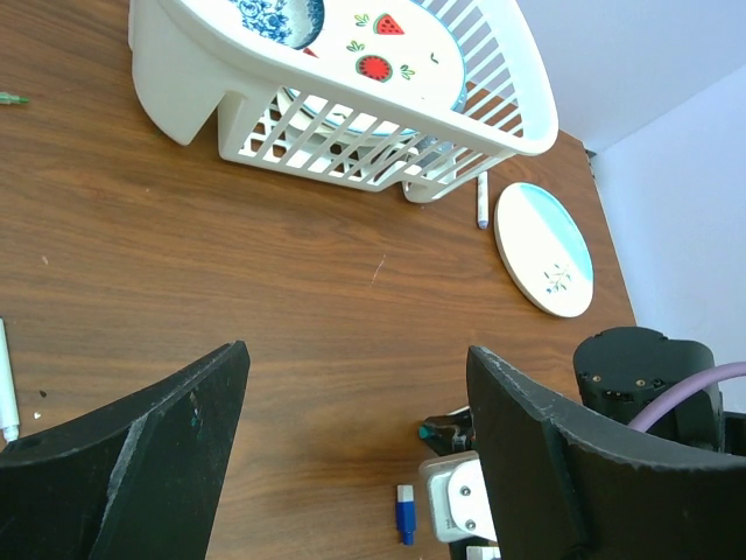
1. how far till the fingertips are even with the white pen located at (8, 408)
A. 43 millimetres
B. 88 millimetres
A. 43 millimetres
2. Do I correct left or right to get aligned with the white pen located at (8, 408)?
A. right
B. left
B. left
